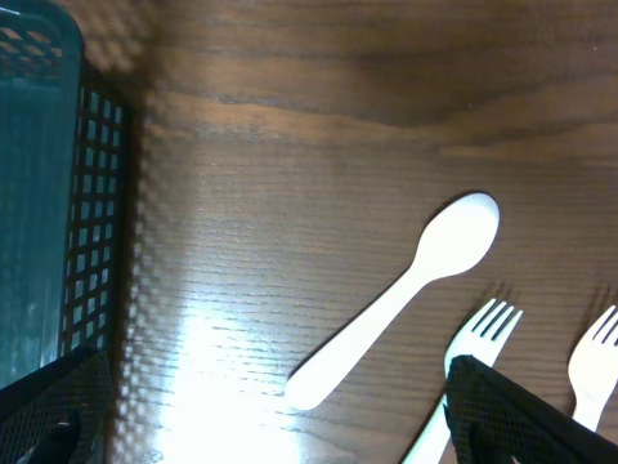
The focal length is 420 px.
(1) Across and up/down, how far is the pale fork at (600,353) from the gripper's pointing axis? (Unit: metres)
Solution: 0.179 metres right / 0.085 metres down
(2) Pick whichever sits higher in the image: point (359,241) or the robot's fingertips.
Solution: point (359,241)
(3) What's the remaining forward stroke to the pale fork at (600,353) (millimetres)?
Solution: 109 millimetres
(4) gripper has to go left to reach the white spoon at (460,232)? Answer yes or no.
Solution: no
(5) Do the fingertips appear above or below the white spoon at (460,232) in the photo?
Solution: below
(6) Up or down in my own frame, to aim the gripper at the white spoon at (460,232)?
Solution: down
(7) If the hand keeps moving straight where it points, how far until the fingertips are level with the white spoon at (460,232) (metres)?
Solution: 0.136 metres
